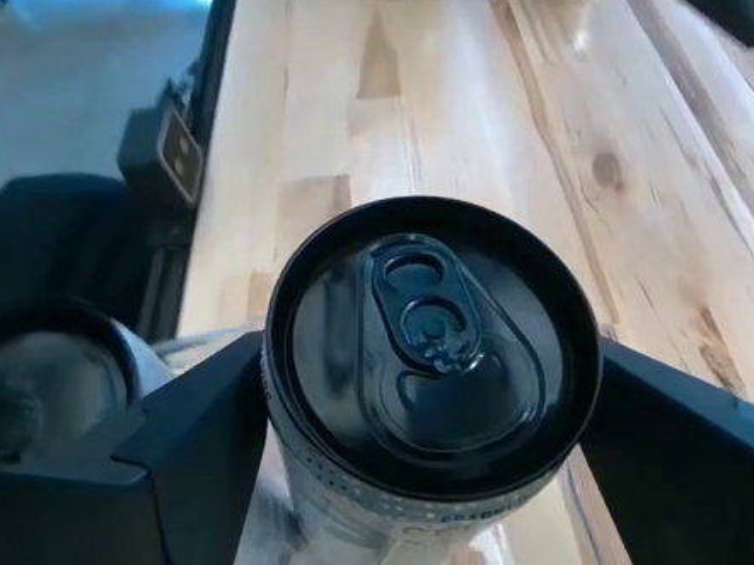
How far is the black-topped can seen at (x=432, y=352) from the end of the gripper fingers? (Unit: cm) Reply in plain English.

Measured from the fingertips, the black-topped can seen at (x=432, y=352) is 2.4 centimeters away.

